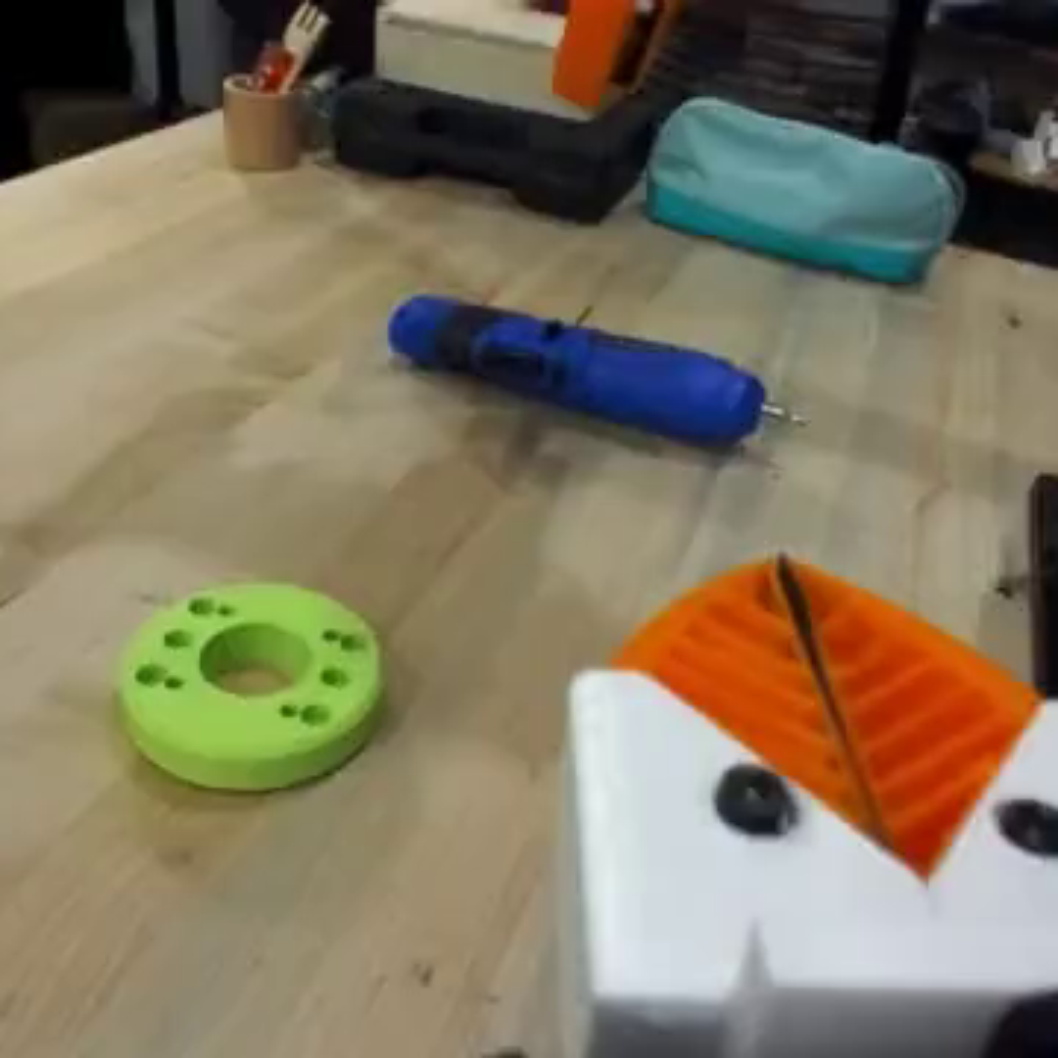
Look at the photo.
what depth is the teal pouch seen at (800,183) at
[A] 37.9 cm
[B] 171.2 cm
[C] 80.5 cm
C
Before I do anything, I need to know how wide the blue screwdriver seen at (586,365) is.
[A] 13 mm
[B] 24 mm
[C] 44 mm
C
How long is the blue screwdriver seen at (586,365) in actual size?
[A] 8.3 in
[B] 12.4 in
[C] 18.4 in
A
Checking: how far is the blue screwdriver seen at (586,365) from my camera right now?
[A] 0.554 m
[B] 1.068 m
A
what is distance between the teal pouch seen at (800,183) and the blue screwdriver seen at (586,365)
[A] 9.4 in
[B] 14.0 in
B
